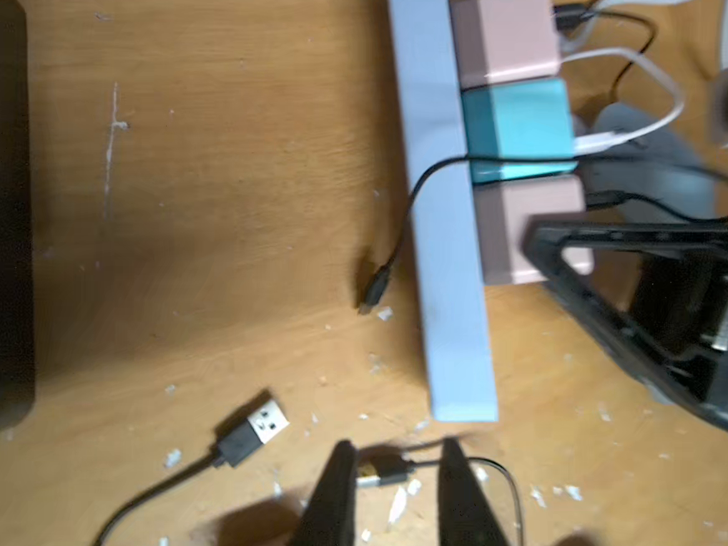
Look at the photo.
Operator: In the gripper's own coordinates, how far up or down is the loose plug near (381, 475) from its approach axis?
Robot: 0.095 m down
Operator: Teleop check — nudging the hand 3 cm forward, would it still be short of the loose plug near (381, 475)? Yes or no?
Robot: yes
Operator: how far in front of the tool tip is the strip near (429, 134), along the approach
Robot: 0.116 m
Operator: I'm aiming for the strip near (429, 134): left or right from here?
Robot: right
